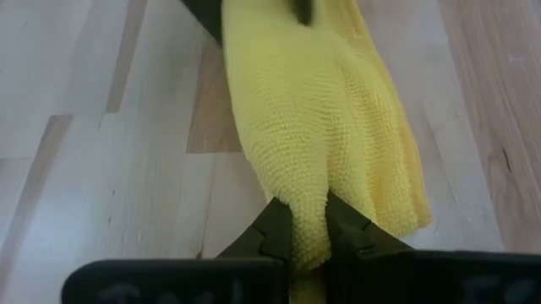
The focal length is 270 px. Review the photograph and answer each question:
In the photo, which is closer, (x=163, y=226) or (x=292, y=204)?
(x=292, y=204)

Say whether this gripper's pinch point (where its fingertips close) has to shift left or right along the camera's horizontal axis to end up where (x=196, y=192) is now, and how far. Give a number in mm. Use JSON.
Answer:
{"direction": "left", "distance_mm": 42}

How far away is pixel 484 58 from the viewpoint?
0.402 feet

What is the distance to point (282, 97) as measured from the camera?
0.338ft

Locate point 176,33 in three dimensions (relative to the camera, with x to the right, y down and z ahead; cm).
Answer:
(-5.2, -6.8, 15.4)

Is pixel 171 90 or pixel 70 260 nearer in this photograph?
pixel 70 260

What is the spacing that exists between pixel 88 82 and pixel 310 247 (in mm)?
150

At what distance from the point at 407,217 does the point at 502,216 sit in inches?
1.51

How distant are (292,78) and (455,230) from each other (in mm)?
84

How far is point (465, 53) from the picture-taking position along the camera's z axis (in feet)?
0.41

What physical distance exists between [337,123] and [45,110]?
0.16 metres

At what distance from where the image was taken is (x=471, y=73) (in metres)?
0.12

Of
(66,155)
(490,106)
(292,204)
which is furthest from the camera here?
(66,155)

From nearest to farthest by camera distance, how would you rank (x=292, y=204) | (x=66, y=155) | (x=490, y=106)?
(x=292, y=204) < (x=490, y=106) < (x=66, y=155)

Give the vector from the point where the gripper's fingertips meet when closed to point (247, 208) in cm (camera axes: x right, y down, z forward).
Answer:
(-1.9, 0.4, 0.6)

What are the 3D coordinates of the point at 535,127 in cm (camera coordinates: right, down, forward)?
(10.8, -1.0, 10.9)

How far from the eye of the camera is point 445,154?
11.1cm

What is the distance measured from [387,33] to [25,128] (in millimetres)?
197

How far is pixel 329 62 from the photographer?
0.11m

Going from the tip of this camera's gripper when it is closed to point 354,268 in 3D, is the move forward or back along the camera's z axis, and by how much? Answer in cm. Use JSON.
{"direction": "back", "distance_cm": 4.8}

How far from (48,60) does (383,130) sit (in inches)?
7.51

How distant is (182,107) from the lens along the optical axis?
137mm

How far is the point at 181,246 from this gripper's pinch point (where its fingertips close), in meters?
0.05

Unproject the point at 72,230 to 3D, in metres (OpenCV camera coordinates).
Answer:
(-0.089, 0.035, 0.122)

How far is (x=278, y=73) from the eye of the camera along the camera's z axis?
0.11 metres

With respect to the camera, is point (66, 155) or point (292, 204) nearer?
point (292, 204)

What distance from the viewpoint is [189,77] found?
14.3cm
